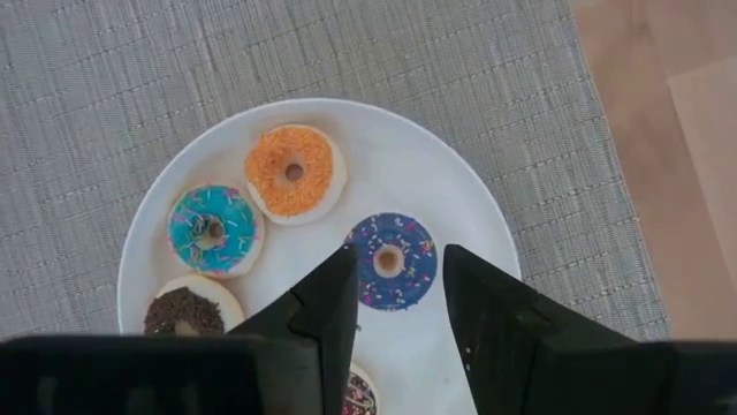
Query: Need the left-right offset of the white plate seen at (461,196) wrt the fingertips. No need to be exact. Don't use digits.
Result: right three centimetres
